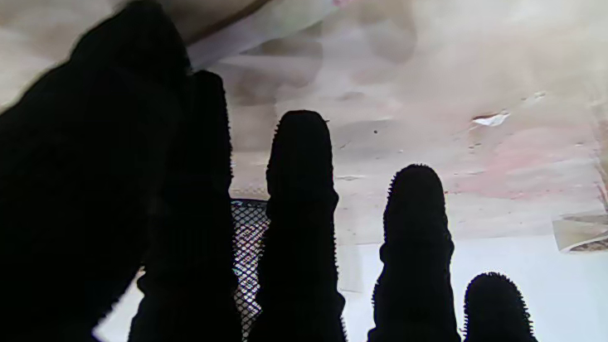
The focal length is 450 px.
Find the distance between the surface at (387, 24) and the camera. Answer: Measured from the camera, the surface at (387, 24) is 10.8 cm away.
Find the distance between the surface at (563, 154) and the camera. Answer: Measured from the camera, the surface at (563, 154) is 24.1 cm away.
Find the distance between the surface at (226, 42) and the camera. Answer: Measured from the camera, the surface at (226, 42) is 10.8 cm away.
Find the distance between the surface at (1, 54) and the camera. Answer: Measured from the camera, the surface at (1, 54) is 10.4 cm away.
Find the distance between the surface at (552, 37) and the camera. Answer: Measured from the camera, the surface at (552, 37) is 12.2 cm away.
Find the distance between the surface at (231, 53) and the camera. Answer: Measured from the camera, the surface at (231, 53) is 11.3 cm away.
